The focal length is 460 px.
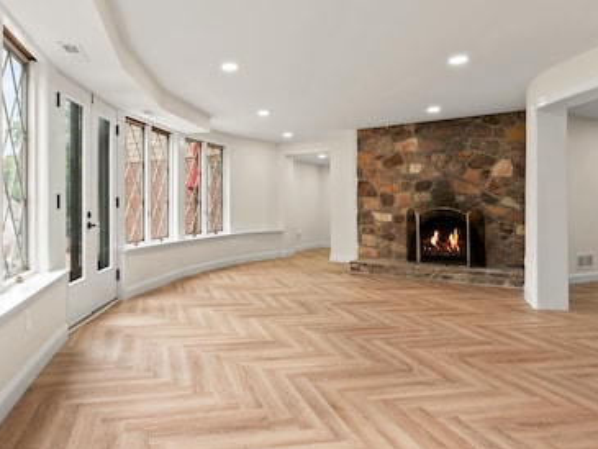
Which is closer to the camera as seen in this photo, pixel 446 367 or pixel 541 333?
pixel 446 367

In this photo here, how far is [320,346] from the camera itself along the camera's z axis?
138 inches

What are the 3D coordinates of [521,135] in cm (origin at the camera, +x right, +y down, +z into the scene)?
(277, -117, 635)

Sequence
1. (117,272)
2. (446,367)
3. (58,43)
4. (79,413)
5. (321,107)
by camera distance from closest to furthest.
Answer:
1. (79,413)
2. (58,43)
3. (446,367)
4. (117,272)
5. (321,107)

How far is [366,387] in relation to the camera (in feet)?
9.20

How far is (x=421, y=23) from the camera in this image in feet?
10.2

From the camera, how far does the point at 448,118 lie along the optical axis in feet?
22.3

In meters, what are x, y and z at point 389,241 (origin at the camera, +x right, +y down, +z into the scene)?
(1.32, 0.24, 7.42)

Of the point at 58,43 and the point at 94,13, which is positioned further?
the point at 58,43

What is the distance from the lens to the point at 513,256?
657cm

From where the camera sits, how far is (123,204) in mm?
4755

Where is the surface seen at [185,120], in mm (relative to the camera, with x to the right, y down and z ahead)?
(-1375, -1259, 5304)

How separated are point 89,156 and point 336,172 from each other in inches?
200

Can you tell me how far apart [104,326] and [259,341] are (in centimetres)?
136

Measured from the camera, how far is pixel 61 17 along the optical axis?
7.44 ft

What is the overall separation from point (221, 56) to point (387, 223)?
14.8 feet

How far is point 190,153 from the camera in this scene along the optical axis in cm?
685

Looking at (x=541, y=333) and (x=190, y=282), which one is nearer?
(x=541, y=333)

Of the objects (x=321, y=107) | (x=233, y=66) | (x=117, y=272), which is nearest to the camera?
(x=233, y=66)

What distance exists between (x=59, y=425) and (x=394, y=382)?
1854 mm

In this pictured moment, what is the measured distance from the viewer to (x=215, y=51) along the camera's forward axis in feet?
11.3

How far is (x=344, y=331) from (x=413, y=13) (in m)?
2.44

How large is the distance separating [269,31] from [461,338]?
9.05 ft
